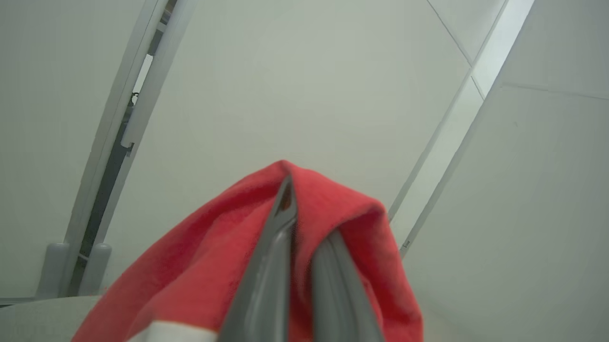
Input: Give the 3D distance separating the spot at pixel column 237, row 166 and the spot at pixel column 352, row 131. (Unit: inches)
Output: Straight line: 16.1 inches.
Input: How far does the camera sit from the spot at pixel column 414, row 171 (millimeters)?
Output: Somewhere near 1118 millimeters.
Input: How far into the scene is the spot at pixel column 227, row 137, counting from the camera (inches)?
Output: I'd say 23.0 inches.
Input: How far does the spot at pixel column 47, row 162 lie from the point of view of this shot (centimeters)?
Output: 41.7 centimeters.
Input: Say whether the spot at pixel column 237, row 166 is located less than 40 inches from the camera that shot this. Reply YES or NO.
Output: YES
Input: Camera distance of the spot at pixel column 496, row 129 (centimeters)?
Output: About 90.4 centimeters from the camera.
